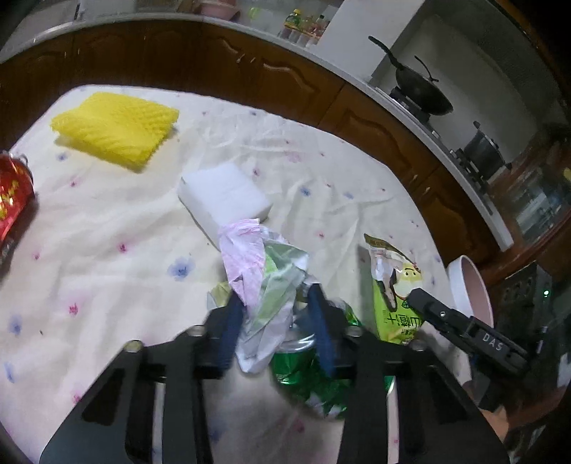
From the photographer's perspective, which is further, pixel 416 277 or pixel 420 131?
pixel 420 131

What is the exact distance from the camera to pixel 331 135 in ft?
1.184

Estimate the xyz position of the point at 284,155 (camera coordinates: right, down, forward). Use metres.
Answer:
(0.012, -0.098, 0.259)

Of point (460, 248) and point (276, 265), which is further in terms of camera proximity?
point (460, 248)

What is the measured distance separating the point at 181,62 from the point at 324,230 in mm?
1227

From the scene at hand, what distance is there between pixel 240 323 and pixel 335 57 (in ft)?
3.855

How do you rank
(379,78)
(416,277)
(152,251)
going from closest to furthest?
(152,251) → (416,277) → (379,78)

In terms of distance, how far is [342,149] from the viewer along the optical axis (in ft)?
1.137

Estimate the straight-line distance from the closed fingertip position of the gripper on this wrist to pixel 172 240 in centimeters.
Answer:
7.8

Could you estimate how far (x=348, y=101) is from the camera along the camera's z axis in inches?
25.72

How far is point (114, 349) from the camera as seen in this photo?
87mm

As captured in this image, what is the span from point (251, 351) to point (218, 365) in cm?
4.1

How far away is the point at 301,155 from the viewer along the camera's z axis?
0.908 feet

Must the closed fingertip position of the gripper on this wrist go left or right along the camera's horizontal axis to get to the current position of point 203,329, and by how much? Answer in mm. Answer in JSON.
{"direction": "left", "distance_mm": 29}

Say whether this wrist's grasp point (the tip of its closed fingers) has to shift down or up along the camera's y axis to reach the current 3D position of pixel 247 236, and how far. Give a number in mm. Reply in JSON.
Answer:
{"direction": "up", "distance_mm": 34}

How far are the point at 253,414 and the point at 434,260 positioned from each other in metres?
0.338

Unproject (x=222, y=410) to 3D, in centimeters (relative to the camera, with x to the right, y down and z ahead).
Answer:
(-3.0, 10.1, 9.4)

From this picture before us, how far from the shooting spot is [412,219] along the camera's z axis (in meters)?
0.322

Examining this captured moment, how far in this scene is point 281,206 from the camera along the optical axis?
206 millimetres

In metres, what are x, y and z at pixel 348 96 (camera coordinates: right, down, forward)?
(0.262, -0.493, 0.646)

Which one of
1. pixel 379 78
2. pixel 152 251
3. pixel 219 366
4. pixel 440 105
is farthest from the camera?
pixel 379 78

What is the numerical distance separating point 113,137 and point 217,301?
0.171 metres

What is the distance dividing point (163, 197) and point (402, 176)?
2.585 ft

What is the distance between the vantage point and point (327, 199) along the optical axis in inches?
9.59

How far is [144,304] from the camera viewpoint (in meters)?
0.111

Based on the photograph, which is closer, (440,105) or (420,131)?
(420,131)

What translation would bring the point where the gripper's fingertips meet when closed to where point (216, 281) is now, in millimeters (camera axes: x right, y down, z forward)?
(-38, -4, 10)
